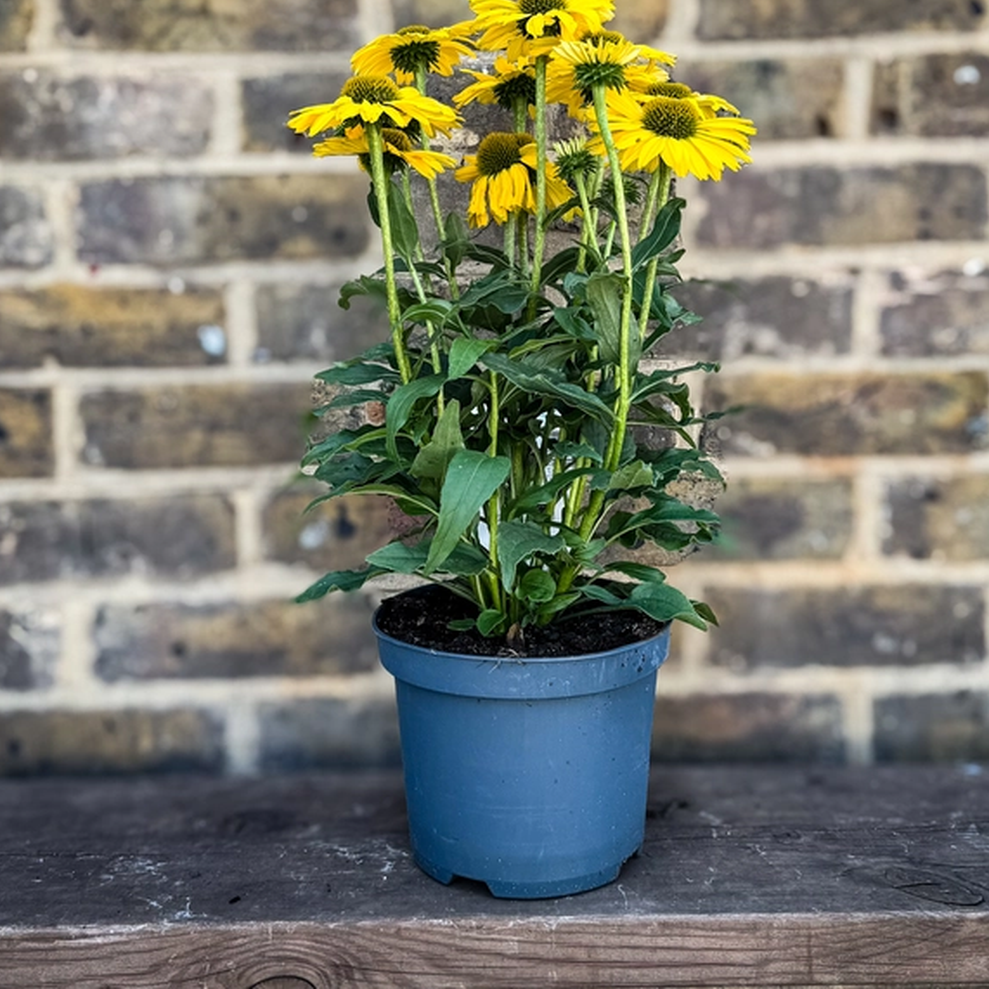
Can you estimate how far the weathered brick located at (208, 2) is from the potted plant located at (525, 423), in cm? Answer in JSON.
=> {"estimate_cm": 46.7}
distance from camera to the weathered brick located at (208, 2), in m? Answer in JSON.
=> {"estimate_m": 1.376}
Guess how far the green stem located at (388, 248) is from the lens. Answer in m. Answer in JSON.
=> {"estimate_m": 1.082}
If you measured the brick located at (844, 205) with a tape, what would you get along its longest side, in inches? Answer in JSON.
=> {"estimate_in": 8.3}
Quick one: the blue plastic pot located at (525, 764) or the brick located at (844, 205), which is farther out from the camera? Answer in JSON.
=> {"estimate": "brick"}
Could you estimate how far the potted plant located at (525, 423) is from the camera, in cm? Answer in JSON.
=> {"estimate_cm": 112.2}
